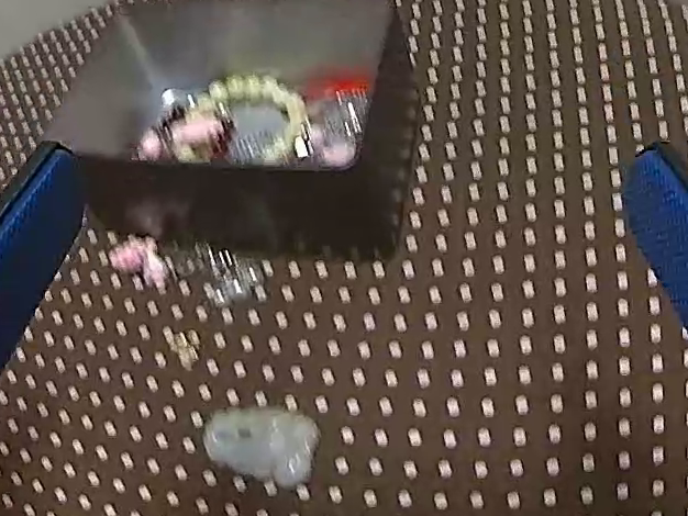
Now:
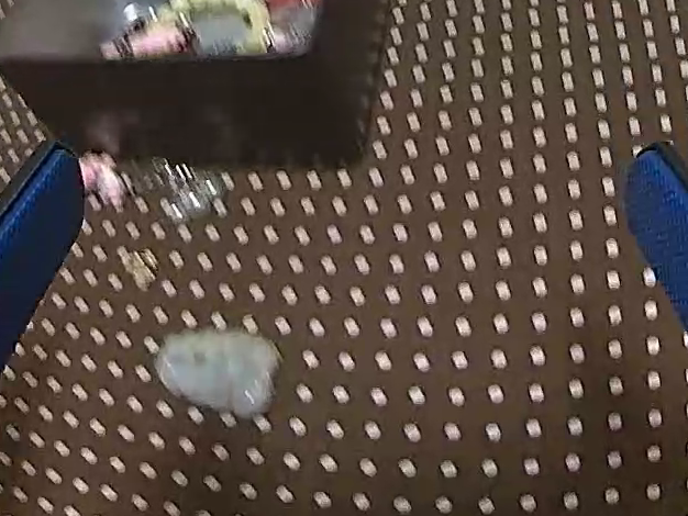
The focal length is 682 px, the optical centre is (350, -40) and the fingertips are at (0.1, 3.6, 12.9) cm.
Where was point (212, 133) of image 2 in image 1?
[252, 221]
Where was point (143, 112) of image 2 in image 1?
[184, 200]
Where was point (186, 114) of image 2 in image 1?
[226, 203]
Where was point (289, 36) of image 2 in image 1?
[325, 130]
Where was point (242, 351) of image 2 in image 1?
[284, 428]
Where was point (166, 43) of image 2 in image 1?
[205, 132]
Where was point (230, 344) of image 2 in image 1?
[272, 421]
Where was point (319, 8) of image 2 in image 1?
[355, 107]
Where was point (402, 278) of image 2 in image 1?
[433, 363]
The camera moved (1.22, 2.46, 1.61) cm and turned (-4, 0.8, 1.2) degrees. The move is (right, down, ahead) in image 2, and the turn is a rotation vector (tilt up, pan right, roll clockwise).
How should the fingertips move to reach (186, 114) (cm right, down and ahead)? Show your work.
In image 1: (226, 203)
Lens distortion: too large to triangulate
Depth ≈ 24.1 cm
Right of the camera ≈ -6.0 cm
Down from the camera ≈ 5.7 cm
Offset = (right, down, depth) − fingertips = (-6.0, 5.7, 24.1) − (0.1, 3.6, 12.9) = (-6.1, 2.1, 11.2) cm
If I closed now, would that point be between the fingertips? no
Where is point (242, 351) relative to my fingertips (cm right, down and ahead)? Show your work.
In image 1: (284, 428)
Lens distortion: too large to triangulate
Depth ≈ 19.2 cm
Right of the camera ≈ -3.5 cm
Down from the camera ≈ 12.7 cm
Offset = (right, down, depth) − fingertips = (-3.5, 12.7, 19.2) − (0.1, 3.6, 12.9) = (-3.6, 9.1, 6.3) cm
If I closed now, would that point be between the fingertips? no
